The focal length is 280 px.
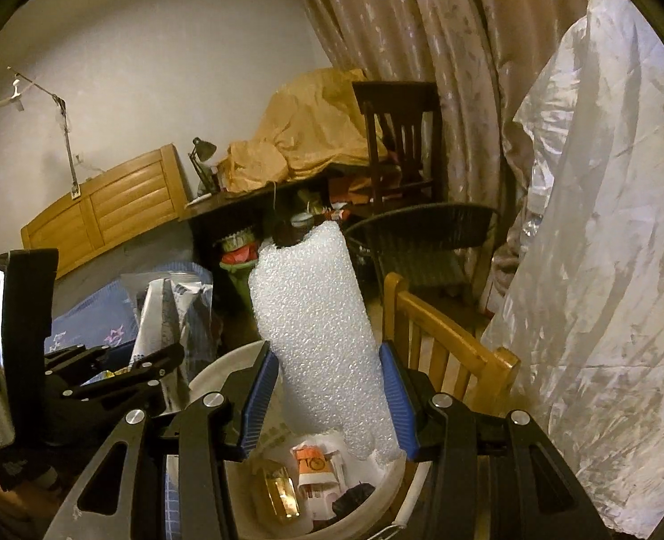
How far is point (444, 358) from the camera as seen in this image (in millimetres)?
351

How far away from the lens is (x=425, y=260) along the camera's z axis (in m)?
0.97

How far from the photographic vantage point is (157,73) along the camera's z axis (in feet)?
4.18

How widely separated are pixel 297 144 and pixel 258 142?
0.978 ft

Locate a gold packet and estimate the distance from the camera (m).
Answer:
(280, 491), 0.296 m

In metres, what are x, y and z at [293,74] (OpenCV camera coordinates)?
(-0.284, -1.509, 1.704)

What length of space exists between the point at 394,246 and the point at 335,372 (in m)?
0.64

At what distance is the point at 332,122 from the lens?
1242 millimetres

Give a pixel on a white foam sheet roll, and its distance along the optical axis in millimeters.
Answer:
[320,330], 119 millimeters

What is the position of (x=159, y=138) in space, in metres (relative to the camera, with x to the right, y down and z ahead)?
(-1.200, -0.930, 1.479)

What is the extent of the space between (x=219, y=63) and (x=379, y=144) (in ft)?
4.64

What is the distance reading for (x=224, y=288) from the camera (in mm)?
1378

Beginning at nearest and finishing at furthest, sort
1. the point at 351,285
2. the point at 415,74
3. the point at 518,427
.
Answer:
the point at 518,427 < the point at 351,285 < the point at 415,74

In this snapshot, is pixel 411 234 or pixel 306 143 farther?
pixel 306 143

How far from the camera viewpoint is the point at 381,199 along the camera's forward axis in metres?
1.09

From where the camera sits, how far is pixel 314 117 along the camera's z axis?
1286mm

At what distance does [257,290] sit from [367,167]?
1.16 meters

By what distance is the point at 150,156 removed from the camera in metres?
1.48

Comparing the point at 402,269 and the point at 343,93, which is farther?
the point at 343,93
